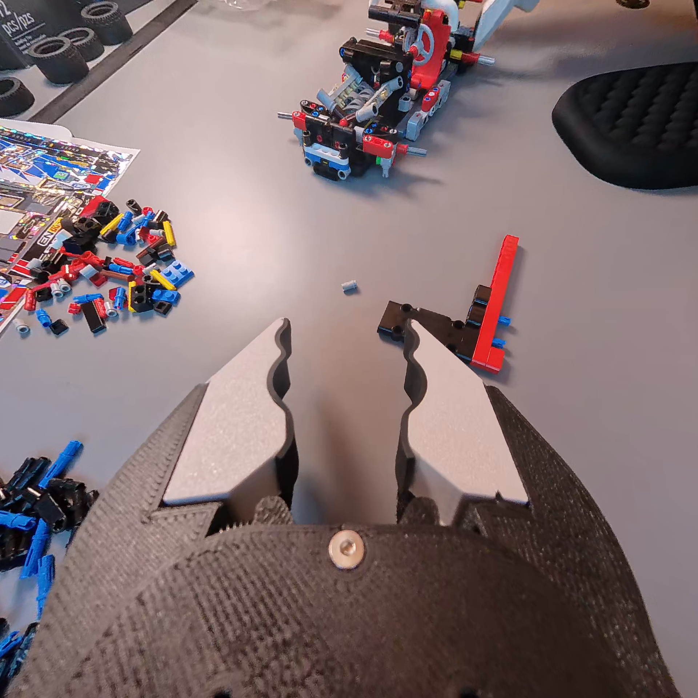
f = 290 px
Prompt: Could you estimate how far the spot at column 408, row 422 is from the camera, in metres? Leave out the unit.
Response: 0.079

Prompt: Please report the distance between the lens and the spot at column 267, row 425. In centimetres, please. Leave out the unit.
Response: 7.8

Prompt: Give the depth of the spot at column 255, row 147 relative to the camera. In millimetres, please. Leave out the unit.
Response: 260

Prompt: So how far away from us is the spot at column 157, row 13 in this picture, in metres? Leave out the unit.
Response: 0.372

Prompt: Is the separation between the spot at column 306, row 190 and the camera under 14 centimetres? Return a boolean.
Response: False

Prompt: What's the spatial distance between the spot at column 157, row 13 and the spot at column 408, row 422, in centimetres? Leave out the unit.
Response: 59.2

